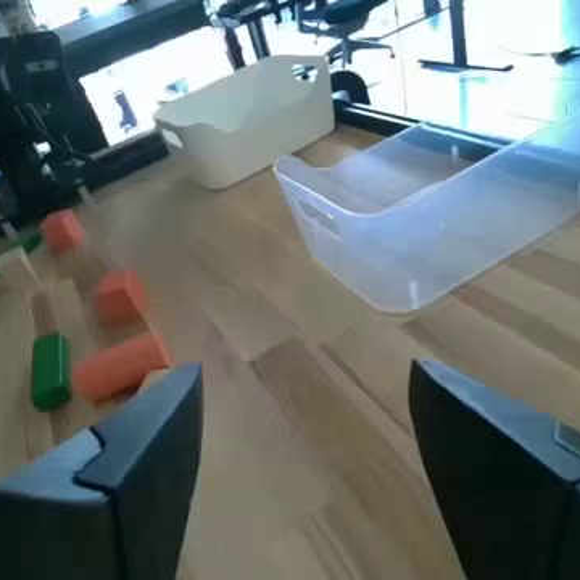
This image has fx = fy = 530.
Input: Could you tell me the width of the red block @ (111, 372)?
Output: around 30mm
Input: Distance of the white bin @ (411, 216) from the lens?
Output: around 300mm
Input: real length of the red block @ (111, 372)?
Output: around 68mm
